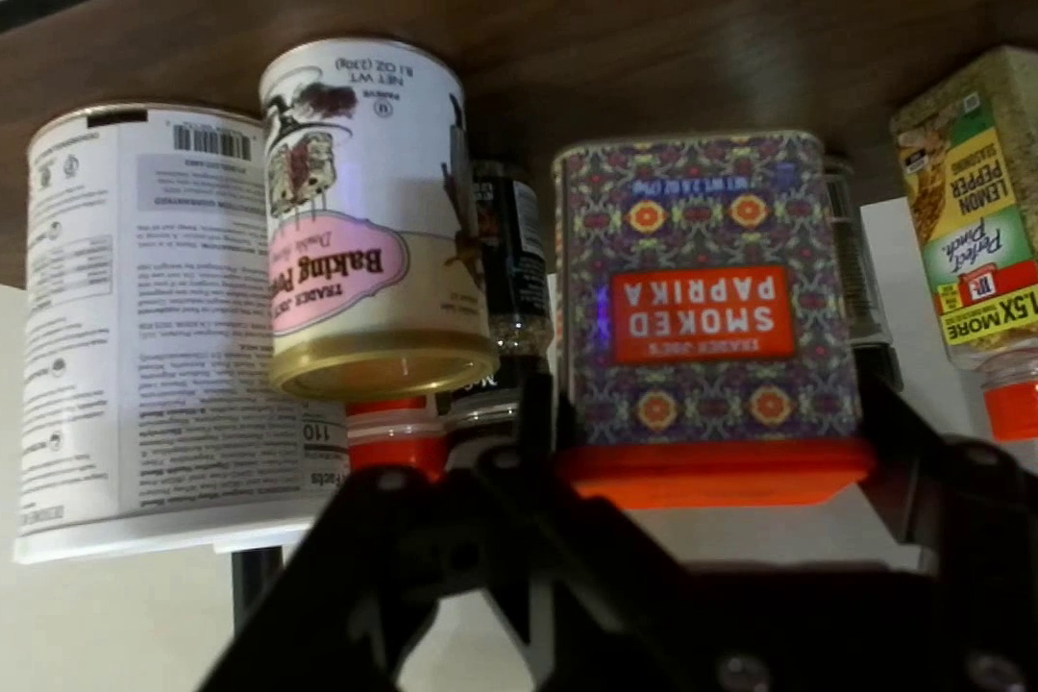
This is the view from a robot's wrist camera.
the boxy Smoked Paprika tin located at (x=708, y=371) size along longest axis ... 8 cm
the boxy Smoked Paprika tin located at (x=708, y=371) real width ... 6 cm
nearest to cam (the barcoded jar located at (x=179, y=457)|the boxy Smoked Paprika tin located at (x=708, y=371)) ... the boxy Smoked Paprika tin
